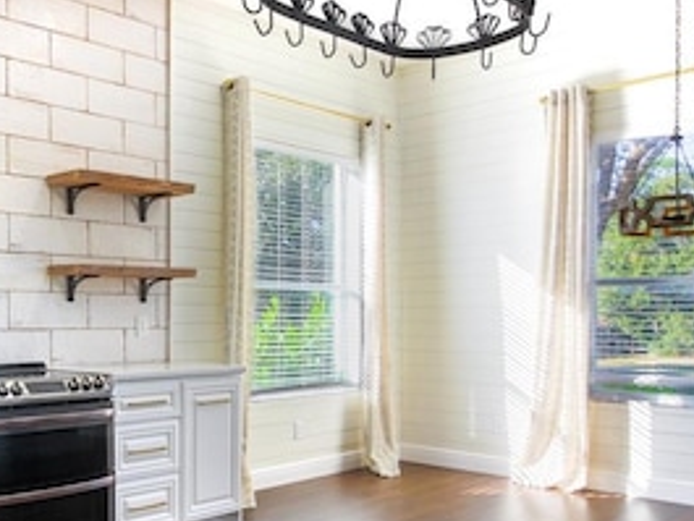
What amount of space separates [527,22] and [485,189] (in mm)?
3316

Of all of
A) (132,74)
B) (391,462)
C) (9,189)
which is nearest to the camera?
(9,189)

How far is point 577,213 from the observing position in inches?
230

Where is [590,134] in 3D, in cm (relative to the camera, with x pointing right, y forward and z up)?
(152, 598, 79)

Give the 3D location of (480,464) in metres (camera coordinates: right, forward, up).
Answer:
(0.94, 6.33, -1.52)

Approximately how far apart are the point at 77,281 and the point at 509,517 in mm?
2822

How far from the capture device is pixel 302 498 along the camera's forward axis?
207 inches

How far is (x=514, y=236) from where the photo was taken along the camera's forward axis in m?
6.31

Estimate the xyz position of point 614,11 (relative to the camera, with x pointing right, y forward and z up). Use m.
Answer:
(1.62, 5.95, 1.55)

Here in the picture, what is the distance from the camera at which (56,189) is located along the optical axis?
435cm

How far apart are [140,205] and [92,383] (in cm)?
145

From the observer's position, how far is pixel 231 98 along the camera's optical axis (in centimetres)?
535

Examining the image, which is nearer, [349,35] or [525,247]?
[349,35]

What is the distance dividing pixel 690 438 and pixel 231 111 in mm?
3483

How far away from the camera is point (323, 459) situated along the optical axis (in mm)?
6025

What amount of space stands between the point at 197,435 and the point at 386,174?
295 centimetres

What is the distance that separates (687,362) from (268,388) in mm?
2595

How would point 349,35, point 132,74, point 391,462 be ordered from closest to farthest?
point 349,35 → point 132,74 → point 391,462

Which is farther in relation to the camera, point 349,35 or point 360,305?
point 360,305

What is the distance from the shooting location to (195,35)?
5.28m

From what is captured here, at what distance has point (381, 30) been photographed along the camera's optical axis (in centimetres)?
324

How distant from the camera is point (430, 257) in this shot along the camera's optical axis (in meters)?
6.72

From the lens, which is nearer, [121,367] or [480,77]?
[121,367]
